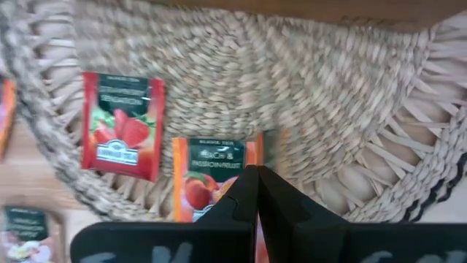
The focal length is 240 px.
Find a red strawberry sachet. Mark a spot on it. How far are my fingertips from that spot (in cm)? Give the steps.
Where the fingertips would meet: at (257, 173), depth ≈ 10.9 cm
Red strawberry sachet: at (124, 98), depth ≈ 17.0 cm
Forward = object depth − fingertip depth = 17.0 − 10.9 = 6.1 cm
Right of the fingertips ≈ -9.0 cm
Down from the fingertips ≈ -4.3 cm
Distance = √(forward² + right² + down²) = √(6.1² + (-9.0)² + (-4.3)²) = 11.7 cm
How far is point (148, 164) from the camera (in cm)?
17.4
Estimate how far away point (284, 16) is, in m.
0.156
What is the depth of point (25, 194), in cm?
20.7
